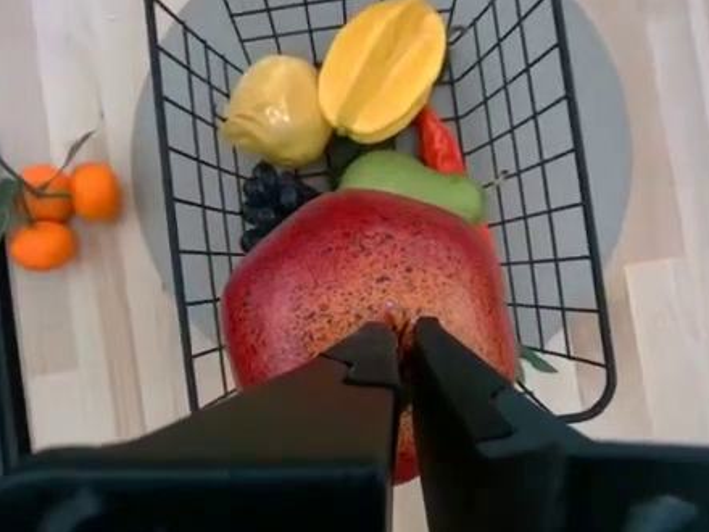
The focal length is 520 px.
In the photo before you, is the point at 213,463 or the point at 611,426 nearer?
the point at 213,463

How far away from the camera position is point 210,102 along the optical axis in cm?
39.1

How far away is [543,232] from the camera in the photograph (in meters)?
0.39

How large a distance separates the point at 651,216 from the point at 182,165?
1.169ft

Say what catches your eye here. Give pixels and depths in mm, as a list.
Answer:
- apple [366,279]: 113 mm

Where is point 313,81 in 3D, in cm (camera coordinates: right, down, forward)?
(-2.7, -12.1, 33.4)

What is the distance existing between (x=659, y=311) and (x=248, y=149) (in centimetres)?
32.1

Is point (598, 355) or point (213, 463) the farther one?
point (598, 355)

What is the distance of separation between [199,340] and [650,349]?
33.7 cm

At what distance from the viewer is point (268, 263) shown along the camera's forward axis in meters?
0.12

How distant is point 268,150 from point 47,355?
0.790 ft

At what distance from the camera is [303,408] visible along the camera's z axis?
0.06m

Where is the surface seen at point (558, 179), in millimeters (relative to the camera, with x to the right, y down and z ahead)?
(152, -65, 390)

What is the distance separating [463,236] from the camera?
128mm

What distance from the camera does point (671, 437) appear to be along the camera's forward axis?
0.39 metres

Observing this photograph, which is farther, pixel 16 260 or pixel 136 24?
pixel 136 24

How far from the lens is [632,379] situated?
38.8cm

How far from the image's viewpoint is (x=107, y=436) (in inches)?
15.34
